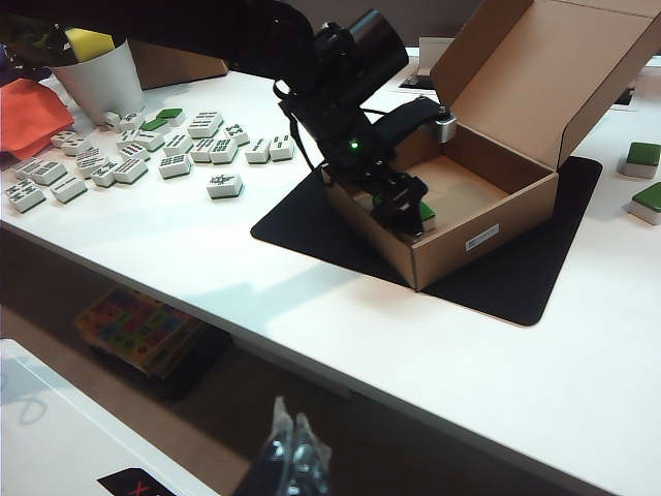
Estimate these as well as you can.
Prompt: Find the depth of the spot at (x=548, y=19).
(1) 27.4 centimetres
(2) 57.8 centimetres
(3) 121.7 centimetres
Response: 2

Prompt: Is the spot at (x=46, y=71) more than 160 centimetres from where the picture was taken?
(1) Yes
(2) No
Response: 2

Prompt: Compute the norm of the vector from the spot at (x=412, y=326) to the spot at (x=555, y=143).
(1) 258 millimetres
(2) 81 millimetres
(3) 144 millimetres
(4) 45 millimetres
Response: 1

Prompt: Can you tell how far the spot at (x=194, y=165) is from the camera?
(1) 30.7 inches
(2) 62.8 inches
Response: 1

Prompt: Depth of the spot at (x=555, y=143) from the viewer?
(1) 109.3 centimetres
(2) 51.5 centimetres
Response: 2

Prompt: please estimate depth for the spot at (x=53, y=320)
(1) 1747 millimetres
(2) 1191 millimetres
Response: 1

